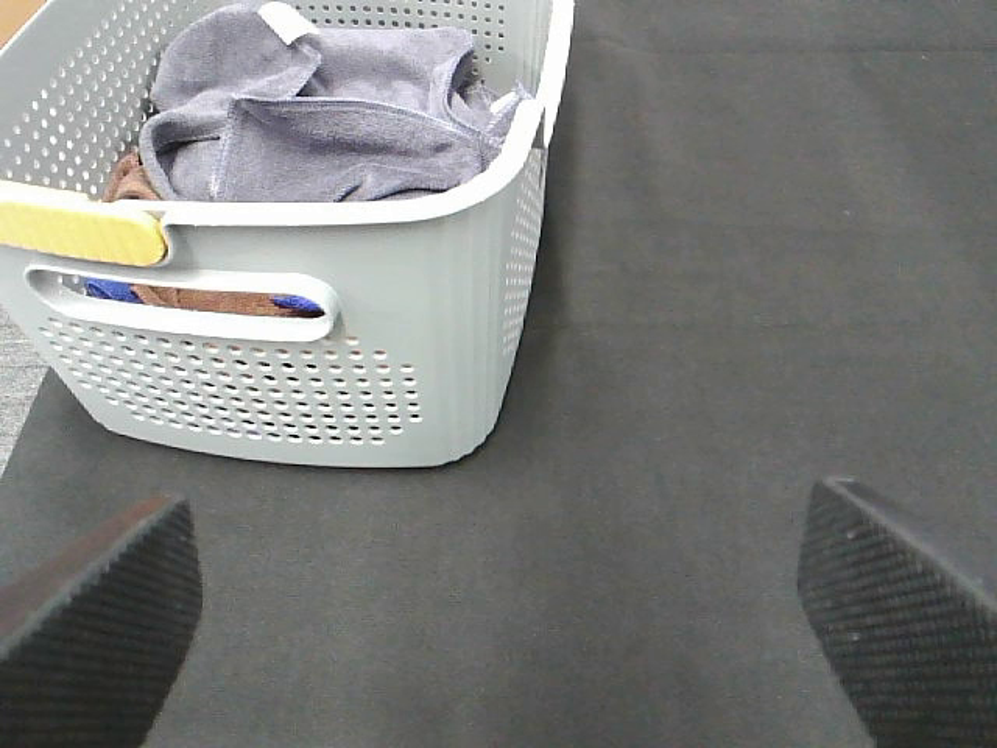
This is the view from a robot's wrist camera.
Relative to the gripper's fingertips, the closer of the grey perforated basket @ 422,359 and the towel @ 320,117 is the grey perforated basket.
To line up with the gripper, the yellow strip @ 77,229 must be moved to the right in this image.
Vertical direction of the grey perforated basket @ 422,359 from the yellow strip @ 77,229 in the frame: down
